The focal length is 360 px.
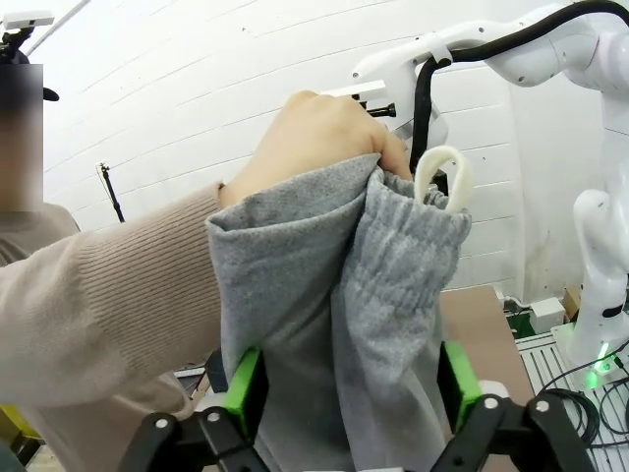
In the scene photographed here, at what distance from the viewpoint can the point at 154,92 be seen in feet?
5.960

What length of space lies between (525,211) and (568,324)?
1052 millimetres

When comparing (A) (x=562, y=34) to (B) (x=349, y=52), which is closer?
(A) (x=562, y=34)

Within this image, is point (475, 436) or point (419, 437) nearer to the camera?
point (475, 436)

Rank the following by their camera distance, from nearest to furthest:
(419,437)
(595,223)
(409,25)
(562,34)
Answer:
(419,437)
(562,34)
(595,223)
(409,25)

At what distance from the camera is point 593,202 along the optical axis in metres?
0.555

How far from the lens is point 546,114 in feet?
4.703

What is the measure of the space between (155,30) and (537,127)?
7.046 ft

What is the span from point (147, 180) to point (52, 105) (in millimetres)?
1062

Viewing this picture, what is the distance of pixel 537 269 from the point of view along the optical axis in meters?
1.737

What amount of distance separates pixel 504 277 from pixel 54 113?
10.446 feet

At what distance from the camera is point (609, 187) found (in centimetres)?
47.5

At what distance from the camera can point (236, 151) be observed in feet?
6.094

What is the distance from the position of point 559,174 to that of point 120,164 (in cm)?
258.4

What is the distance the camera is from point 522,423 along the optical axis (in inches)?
3.26

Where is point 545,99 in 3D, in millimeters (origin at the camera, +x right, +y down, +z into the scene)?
(1164, -701, 1406)

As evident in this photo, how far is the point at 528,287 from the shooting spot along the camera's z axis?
1793 mm

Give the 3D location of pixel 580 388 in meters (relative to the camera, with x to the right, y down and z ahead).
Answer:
(0.603, 0.335, 0.586)

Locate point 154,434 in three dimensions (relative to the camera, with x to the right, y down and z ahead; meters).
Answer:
(-0.049, 0.060, 0.091)

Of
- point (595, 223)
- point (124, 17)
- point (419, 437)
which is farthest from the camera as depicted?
point (124, 17)

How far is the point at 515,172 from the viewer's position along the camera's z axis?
1.597 m

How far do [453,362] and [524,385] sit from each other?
0.565m

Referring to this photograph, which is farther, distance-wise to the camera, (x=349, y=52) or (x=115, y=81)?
(x=115, y=81)
